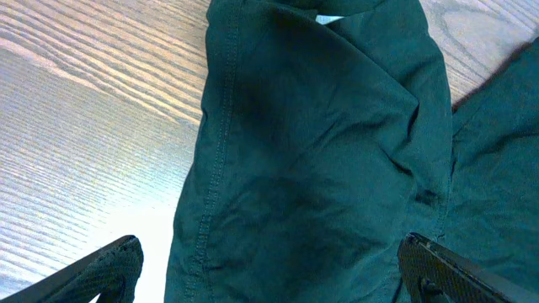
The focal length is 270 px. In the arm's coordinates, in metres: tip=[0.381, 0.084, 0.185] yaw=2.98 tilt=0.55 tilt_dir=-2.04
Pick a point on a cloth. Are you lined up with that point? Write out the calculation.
Cloth: at (341, 163)
Spot straight below the gripper: (237, 196)
Gap right in the picture ~ 0.109 m
Gap up in the picture ~ 0.036 m
Picture right, in the arm's axes = (cos(yaw), sin(yaw)) = (cos(2.98), sin(2.98)) = (-0.987, 0.161)
Picture up, in the arm's axes = (-sin(yaw), cos(yaw)) = (-0.161, -0.987)
Move = gap right * picture right + gap up * picture up = 0.109 * (-0.987, 0.161) + 0.036 * (-0.161, -0.987) = (-0.113, -0.018) m
Goal = tip + move = (0.381, 0.084) + (-0.113, -0.018) = (0.268, 0.066) m
Length of the move = sqrt((-0.113)**2 + (-0.018)**2) = 0.114 m
Lined up (within 0.02 m)? 0.114 >= 0.02, so no
